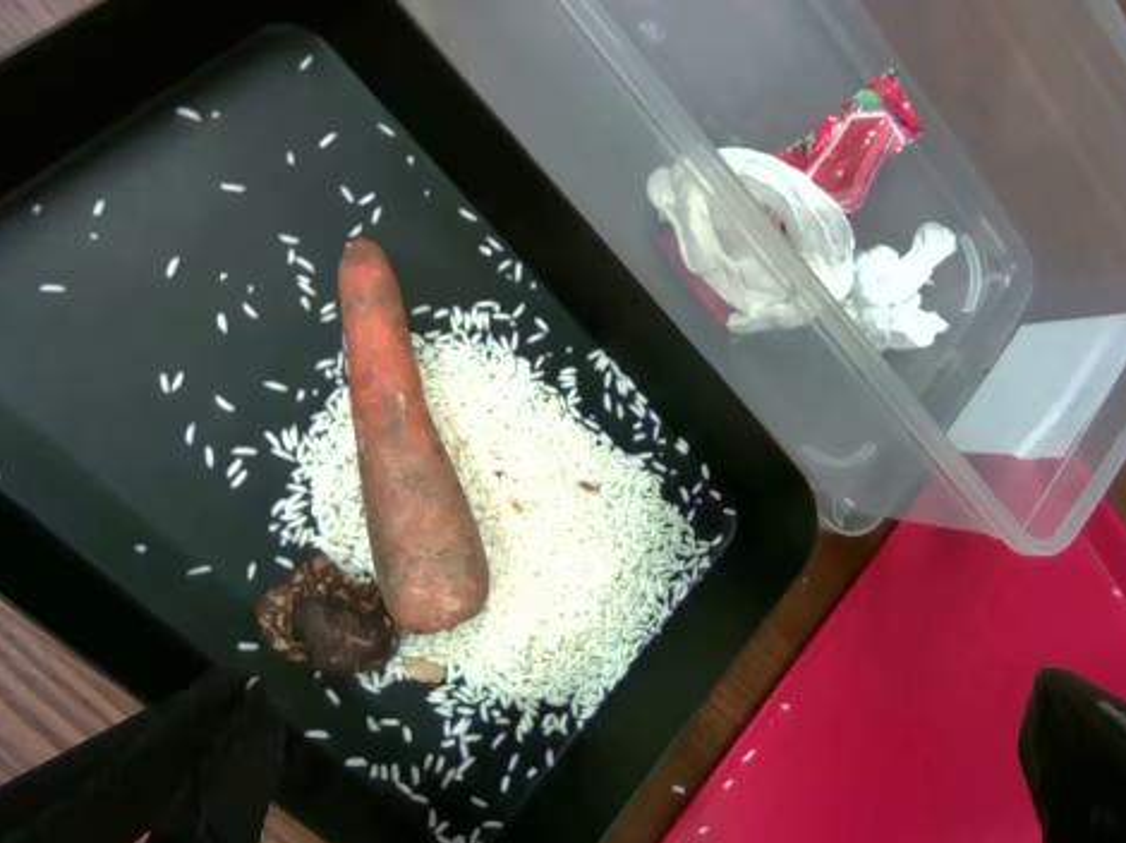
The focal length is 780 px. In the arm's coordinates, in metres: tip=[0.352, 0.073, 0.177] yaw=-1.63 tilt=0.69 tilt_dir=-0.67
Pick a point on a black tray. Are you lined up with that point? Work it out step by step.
Black tray: pixel (27, 360)
Spot straight below the gripper: (429, 586)
Offset right in the image ~ -0.110 m
Offset up in the image ~ 0.064 m
Image right, in the arm's axes = (cos(yaw), sin(yaw)) = (cos(-1.63), sin(-1.63)) = (-0.059, -0.998)
Image up, in the arm's axes = (-sin(yaw), cos(yaw)) = (0.998, -0.059)
Move = offset right * image right + offset up * image up = -0.110 * (-0.059, -0.998) + 0.064 * (0.998, -0.059) = (0.070, 0.106) m
New position = tip + move = (0.352, 0.073) + (0.070, 0.106) = (0.422, 0.179) m
Length of the move = sqrt(0.070**2 + 0.106**2) = 0.127 m
Lined up (within 0.02 m)? 0.127 >= 0.02, so no
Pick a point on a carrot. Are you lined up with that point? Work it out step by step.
Carrot: pixel (398, 456)
Spot straight below the gripper: (429, 586)
Offset right in the image ~ -0.010 m
Offset up in the image ~ 0.038 m
Image right, in the arm's axes = (cos(yaw), sin(yaw)) = (cos(-1.63), sin(-1.63)) = (-0.059, -0.998)
Image up, in the arm's axes = (-sin(yaw), cos(yaw)) = (0.998, -0.059)
Move = offset right * image right + offset up * image up = -0.010 * (-0.059, -0.998) + 0.038 * (0.998, -0.059) = (0.039, 0.008) m
New position = tip + move = (0.352, 0.073) + (0.039, 0.008) = (0.391, 0.081) m
Length of the move = sqrt(0.039**2 + 0.008**2) = 0.040 m
Lined up (within 0.02 m)? 0.040 >= 0.02, so no
